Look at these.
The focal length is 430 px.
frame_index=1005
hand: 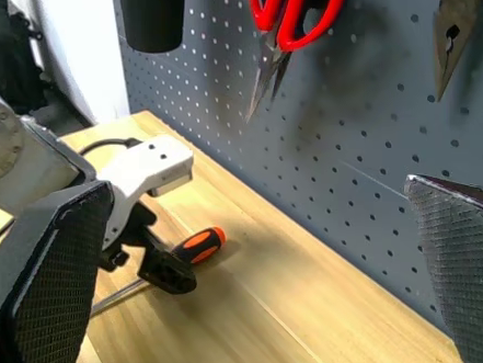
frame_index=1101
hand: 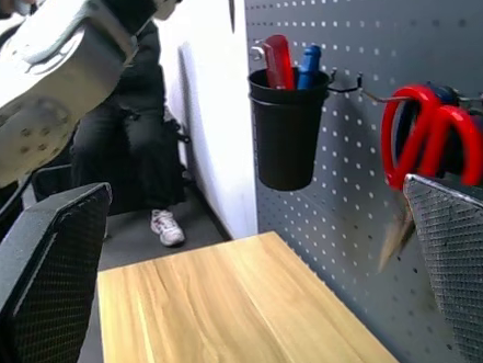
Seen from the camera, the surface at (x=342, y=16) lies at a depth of 17 inches.
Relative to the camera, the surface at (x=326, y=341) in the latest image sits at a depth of 19 inches.
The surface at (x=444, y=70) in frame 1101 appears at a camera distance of 13 inches.
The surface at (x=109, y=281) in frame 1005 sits 16 inches from the camera.
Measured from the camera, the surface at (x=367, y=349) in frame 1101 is 19 inches away.
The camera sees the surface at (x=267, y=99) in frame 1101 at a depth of 16 inches.
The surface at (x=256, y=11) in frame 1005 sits 13 inches from the camera.
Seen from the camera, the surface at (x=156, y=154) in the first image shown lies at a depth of 14 inches.
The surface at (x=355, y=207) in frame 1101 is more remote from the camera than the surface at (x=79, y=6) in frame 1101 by 10 inches.
